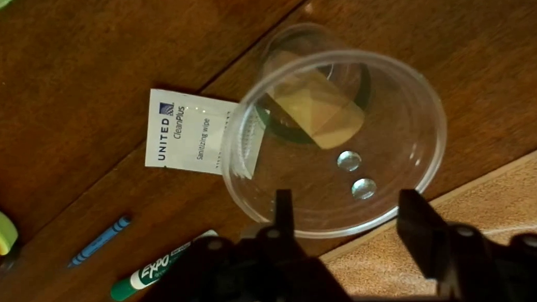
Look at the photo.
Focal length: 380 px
[request] Scanning this photo from top to bottom, which do you reach first, the white wipe packet seen at [187, 117] or the blue crayon?
[reply] the white wipe packet
[request] Which side edge, left or right, would the blue crayon leave the frame through if it took the longest horizontal path out?
[reply] right
[request] Pushing it away from the image centre, which direction does the blue crayon go: left or right?
[reply] left
